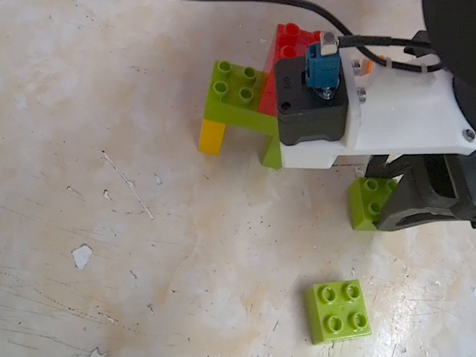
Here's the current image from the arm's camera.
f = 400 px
* **estimated width of the lime-green lego brick at [335, 301] (centimetres):** 3.5
* **depth reading for the green brick at [235, 82] (centimetres):** 25.1
